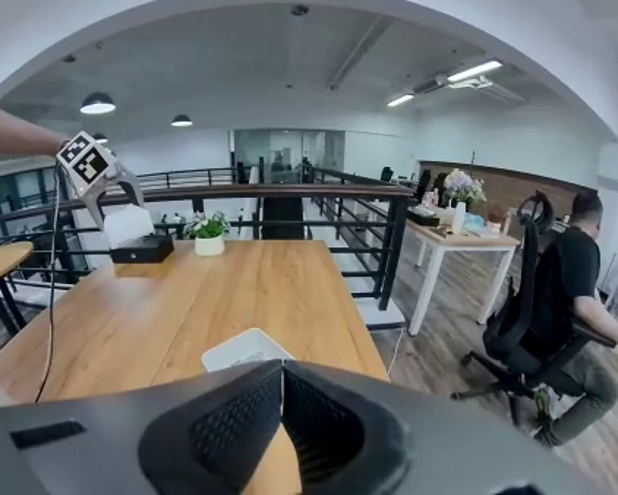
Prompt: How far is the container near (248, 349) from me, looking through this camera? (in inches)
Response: 15.7 in.

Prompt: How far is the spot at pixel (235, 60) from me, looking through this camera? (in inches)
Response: 151.4 in.

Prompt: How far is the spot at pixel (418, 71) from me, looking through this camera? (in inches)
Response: 151.7 in.

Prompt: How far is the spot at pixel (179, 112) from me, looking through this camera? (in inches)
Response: 191.3 in.

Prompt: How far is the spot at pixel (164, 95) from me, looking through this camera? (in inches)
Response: 179.9 in.

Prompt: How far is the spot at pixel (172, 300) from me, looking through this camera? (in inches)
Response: 22.0 in.

